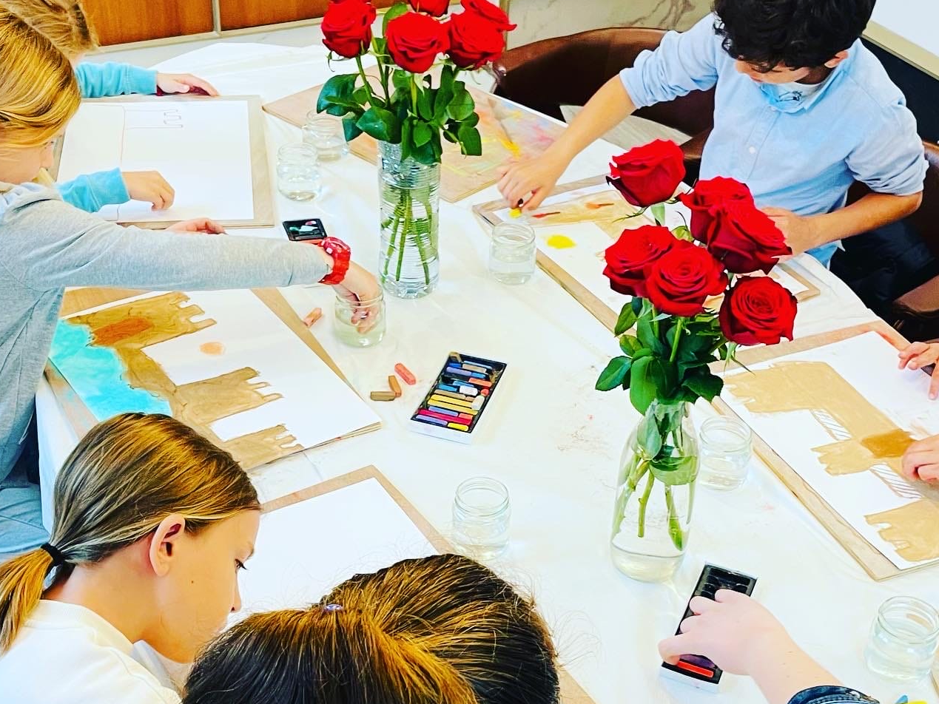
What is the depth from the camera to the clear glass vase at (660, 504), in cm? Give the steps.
Edges: (669, 404), (641, 581)
True span parallel to the image plane ≈ 21.6 cm
Span in pixels = sqrt((669 - 641)^2 + (581 - 404)^2) = 179 px
Focal length ≈ 1130 px
Depth = focal length * true span / span in pixels = 1130 * 21.6 / 179 = 136.4 cm
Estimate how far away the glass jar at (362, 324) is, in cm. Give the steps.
Edges: (359, 301), (359, 347)
True span parallel to the image plane ≈ 7.1 cm
Span in pixels = 347 - 301 = 46 px
Depth = focal length * true span / span in pixels = 1130 * 7.1 / 46 = 174.4 cm
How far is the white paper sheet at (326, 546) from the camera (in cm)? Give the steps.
Edges: (241, 611), (434, 545)
True span parallel to the image plane ≈ 25.4 cm
Span in pixels = sqrt((434 - 241)^2 + (611 - 545)^2) = 204 px
Depth = focal length * true span / span in pixels = 1130 * 25.4 / 204 = 140.7 cm
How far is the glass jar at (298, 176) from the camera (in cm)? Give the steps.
Edges: (298, 144), (298, 201)
True span parallel to the image plane ≈ 10.6 cm
Span in pixels = 201 - 144 = 57 px
Depth = focal length * true span / span in pixels = 1130 * 10.6 / 57 = 210.1 cm
